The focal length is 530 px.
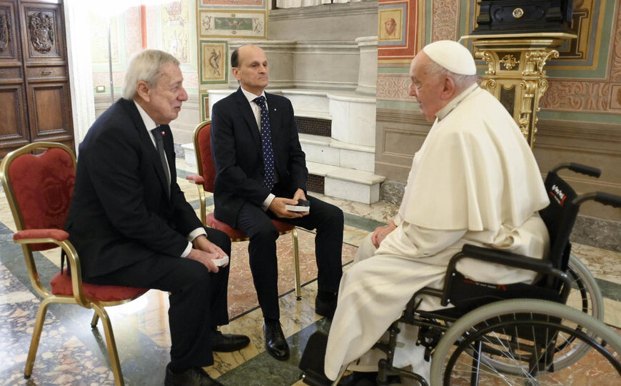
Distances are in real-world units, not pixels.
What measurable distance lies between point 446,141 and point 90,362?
171 cm

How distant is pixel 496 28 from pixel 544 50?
329 mm

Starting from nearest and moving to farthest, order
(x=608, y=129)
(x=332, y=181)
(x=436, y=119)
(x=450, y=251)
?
(x=450, y=251) < (x=436, y=119) < (x=608, y=129) < (x=332, y=181)

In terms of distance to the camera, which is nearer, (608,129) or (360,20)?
(608,129)

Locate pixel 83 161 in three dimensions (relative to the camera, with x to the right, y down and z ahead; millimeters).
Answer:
(-801, -112, 1857)

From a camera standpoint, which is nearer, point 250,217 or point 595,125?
point 250,217

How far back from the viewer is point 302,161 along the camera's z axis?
9.14 feet

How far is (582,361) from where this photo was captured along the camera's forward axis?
2176 mm

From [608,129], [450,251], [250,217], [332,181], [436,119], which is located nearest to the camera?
[450,251]

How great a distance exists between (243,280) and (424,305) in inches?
61.6

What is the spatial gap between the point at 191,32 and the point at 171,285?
4.95 m

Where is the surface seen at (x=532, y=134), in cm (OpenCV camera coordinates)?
(148, -39, 352)

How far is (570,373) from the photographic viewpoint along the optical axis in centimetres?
209

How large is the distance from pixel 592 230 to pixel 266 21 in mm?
4448

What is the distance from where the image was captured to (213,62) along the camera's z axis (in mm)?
6324

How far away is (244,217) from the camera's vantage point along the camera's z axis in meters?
2.43

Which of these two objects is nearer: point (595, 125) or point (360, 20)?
point (595, 125)

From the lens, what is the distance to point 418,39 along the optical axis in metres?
4.24

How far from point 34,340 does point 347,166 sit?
342cm

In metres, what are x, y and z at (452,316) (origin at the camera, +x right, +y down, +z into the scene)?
(0.45, 0.39, 1.67)

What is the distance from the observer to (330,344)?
1.72 m

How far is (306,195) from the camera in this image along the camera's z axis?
8.88 feet

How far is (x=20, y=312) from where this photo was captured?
2.66 m
